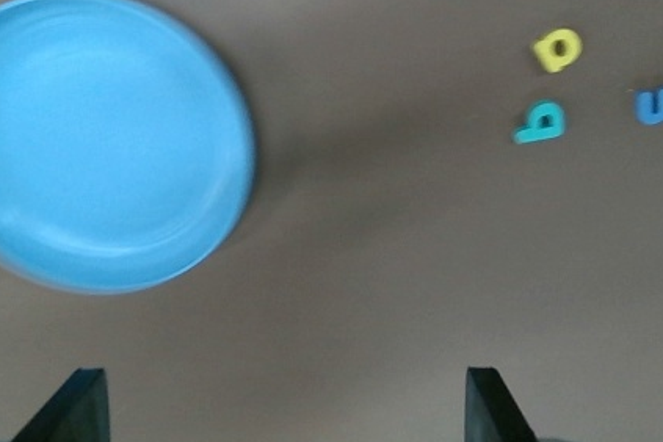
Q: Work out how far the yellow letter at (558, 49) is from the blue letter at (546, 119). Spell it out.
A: two inches
